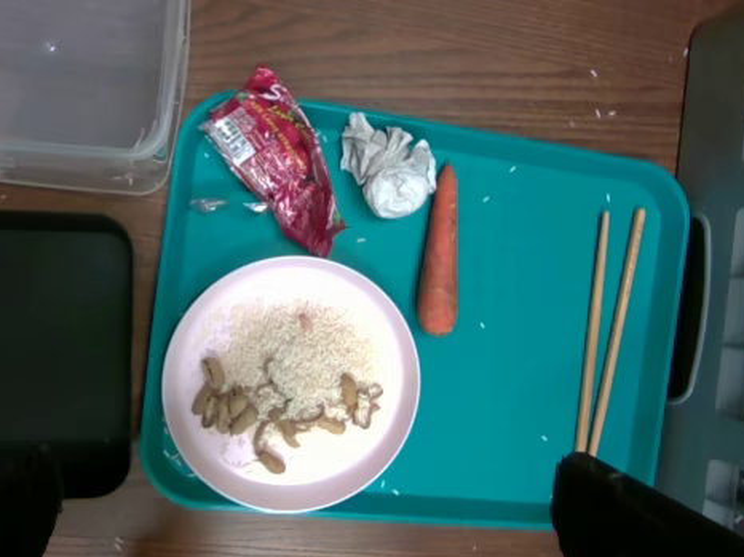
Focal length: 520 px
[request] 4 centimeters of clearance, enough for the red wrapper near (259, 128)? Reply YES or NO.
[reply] NO
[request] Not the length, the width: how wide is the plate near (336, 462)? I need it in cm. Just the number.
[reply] 18.8
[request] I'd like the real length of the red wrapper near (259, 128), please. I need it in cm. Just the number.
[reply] 12.0
